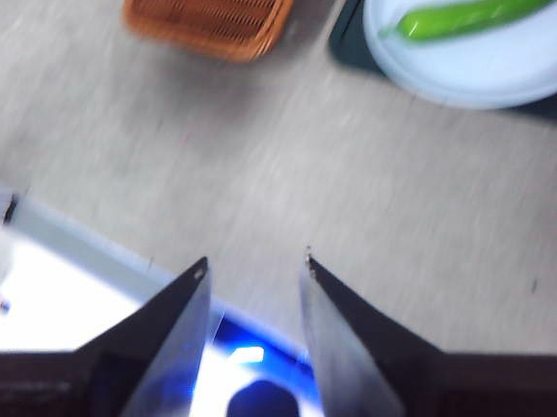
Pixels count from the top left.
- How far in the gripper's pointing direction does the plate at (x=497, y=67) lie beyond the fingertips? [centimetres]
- Around 25.6 centimetres to go.
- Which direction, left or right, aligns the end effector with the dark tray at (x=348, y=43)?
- Confirmed: right.
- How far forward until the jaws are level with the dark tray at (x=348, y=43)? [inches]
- Estimated 12.9 inches.
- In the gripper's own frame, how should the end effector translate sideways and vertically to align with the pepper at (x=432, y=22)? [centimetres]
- Move 14.6 centimetres to the right and 6.7 centimetres up.
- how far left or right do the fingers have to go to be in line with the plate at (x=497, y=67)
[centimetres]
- 20.0 centimetres to the right or so.
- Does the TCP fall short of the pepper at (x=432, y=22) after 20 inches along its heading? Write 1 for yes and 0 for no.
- 0
